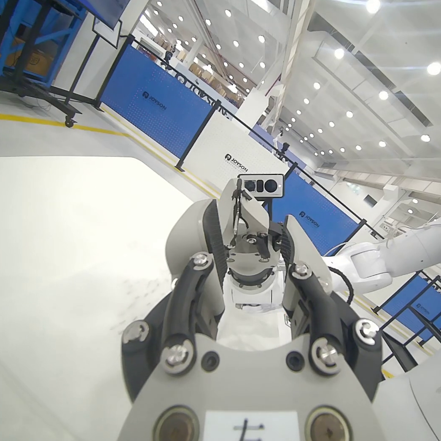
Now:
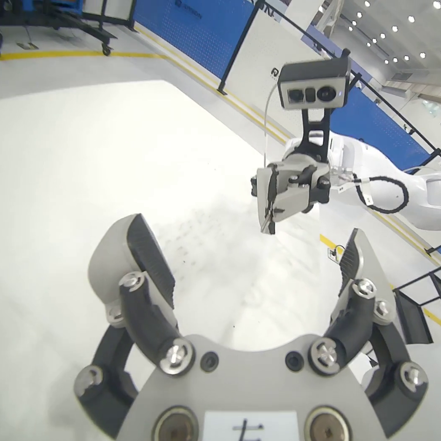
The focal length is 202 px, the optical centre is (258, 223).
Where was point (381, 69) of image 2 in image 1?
[312, 159]
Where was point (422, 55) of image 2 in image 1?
[342, 150]
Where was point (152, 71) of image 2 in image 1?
[114, 146]
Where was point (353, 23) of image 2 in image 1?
[289, 125]
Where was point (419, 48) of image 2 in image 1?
[339, 144]
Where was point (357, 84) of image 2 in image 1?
[295, 171]
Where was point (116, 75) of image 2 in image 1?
[76, 145]
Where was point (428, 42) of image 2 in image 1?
[345, 141]
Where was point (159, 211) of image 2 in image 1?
[128, 269]
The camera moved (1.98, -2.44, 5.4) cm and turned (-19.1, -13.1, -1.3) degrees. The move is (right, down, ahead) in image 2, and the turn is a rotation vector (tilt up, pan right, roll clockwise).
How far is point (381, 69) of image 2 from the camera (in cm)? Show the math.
Match in image 1: (312, 159)
Lens distortion: too large to triangulate
Depth by eye ≈ 579.6 cm
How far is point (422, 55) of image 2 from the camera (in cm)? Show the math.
Match in image 1: (342, 150)
Lens distortion: too large to triangulate
Depth by eye ≈ 518.8 cm
